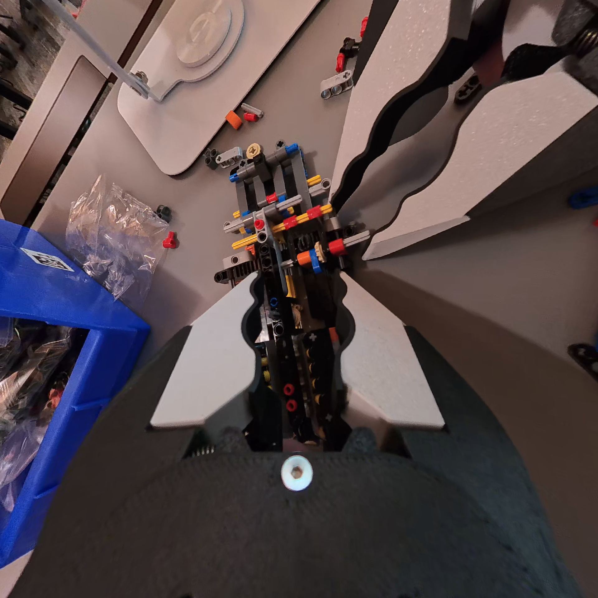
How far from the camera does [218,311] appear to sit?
0.10 meters

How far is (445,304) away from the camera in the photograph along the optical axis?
0.14m

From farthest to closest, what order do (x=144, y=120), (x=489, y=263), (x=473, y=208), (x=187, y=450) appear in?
(x=144, y=120)
(x=489, y=263)
(x=473, y=208)
(x=187, y=450)

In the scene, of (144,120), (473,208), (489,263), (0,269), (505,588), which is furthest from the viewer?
(144,120)

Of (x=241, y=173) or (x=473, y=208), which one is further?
(x=241, y=173)

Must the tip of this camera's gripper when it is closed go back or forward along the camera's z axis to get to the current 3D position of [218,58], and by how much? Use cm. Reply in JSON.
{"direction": "forward", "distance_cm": 6.8}

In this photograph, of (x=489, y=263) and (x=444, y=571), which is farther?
(x=489, y=263)

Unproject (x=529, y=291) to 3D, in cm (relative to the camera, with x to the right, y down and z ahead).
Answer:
(11.5, -0.4, 12.5)

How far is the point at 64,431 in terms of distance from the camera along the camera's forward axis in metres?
0.18

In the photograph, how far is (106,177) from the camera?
28.0 cm

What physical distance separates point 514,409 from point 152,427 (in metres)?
0.15

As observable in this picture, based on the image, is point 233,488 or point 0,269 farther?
point 0,269

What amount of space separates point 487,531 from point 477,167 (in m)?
0.10

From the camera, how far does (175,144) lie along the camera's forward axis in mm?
237

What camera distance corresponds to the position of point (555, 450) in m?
0.12

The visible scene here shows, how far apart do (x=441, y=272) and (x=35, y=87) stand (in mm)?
3613

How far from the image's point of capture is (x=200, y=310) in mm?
207

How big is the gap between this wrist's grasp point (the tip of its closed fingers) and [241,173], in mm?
93

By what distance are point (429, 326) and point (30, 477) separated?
29.4 cm

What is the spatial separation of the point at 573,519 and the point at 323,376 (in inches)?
4.83

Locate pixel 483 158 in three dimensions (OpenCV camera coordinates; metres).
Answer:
(0.063, -0.048, 0.086)

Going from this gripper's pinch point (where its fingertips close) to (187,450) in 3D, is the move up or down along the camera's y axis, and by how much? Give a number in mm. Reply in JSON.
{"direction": "down", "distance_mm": 50}

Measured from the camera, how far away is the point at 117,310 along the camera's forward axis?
0.22 meters

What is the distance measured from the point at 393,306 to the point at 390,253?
33 mm

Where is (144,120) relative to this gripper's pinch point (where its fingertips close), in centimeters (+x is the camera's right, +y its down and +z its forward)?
(-15.9, -16.9, 10.8)

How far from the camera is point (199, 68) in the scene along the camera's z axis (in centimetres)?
22.8

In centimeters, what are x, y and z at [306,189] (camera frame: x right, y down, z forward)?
(0.5, -7.3, 16.8)
